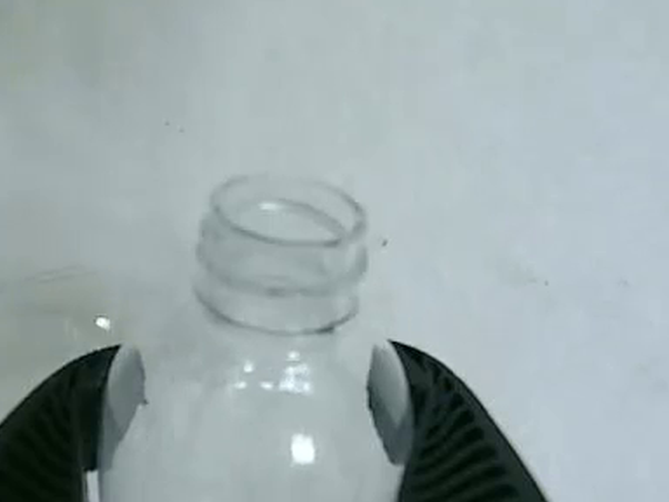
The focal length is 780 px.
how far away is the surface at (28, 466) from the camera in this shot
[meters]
Around 0.099 metres.
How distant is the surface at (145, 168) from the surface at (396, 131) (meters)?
Around 0.063 metres.
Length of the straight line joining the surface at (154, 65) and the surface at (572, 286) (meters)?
Around 0.124 metres.
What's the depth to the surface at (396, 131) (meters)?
Around 0.199 metres.
